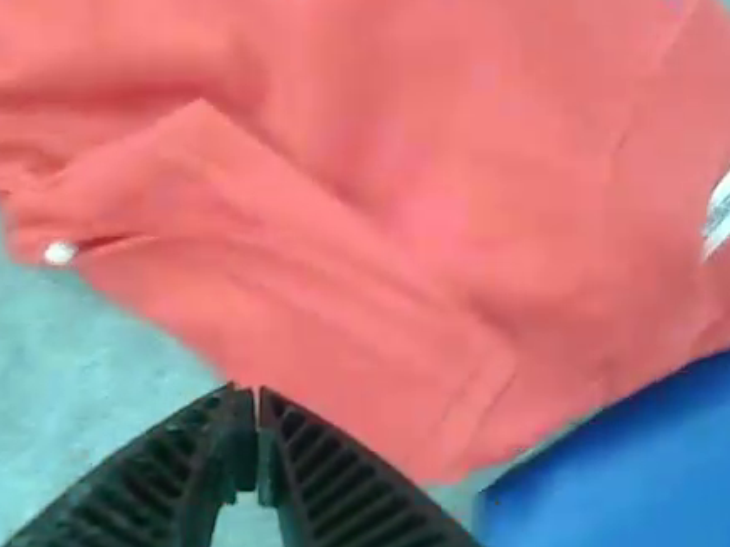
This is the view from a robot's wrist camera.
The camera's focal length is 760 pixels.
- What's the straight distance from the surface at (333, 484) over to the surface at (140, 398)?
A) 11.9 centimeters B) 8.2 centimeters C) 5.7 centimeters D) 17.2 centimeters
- A
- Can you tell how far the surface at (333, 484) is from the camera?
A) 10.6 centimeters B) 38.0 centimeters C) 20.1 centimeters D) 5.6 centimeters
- A
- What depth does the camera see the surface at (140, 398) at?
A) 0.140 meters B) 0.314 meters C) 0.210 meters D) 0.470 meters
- C
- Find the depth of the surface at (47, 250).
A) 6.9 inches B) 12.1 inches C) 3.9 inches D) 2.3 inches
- A
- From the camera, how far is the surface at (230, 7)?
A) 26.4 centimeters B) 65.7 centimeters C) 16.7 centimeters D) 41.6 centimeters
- C
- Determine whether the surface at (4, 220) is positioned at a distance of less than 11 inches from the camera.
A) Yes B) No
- A
